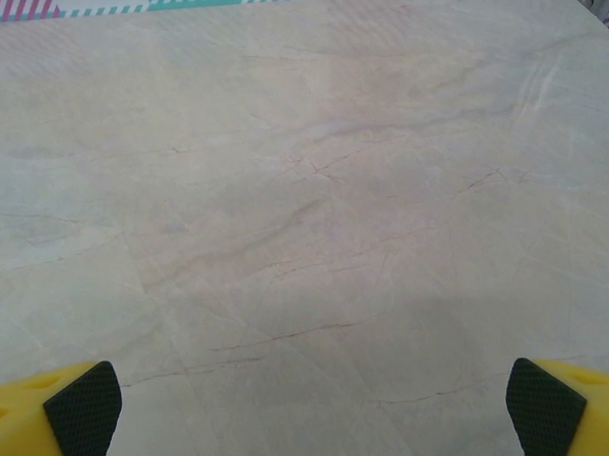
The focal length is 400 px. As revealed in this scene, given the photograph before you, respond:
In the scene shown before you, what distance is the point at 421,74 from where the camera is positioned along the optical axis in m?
0.28

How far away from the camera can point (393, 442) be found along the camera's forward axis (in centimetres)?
14.1

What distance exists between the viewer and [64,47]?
32.5 centimetres

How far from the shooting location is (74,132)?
0.26m

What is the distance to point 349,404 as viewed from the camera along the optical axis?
149 mm

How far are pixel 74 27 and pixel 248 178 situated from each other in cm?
25.2

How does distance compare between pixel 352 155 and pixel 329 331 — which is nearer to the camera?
pixel 329 331

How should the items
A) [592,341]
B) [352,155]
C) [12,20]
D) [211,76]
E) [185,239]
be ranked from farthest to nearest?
[12,20] > [211,76] > [352,155] > [185,239] > [592,341]

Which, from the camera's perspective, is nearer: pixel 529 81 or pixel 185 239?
pixel 185 239

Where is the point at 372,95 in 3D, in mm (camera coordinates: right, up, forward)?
(45, 88, 265)

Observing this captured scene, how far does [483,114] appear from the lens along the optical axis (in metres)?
0.25

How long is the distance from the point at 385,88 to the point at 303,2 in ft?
0.48

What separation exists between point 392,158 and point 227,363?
14.2 cm

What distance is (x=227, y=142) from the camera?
243 millimetres

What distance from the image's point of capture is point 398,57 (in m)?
0.29

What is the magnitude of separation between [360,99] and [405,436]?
0.661 feet

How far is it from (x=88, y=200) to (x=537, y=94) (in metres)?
0.28

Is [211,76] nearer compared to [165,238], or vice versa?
[165,238]

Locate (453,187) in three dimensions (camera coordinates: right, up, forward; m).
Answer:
(0.080, 0.022, 0.213)

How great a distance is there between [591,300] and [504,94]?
14.9cm

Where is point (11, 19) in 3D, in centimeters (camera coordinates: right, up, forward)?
(-26.2, 18.6, 35.8)

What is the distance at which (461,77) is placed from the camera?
273mm

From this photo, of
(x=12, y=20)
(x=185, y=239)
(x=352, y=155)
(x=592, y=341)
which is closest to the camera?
(x=592, y=341)
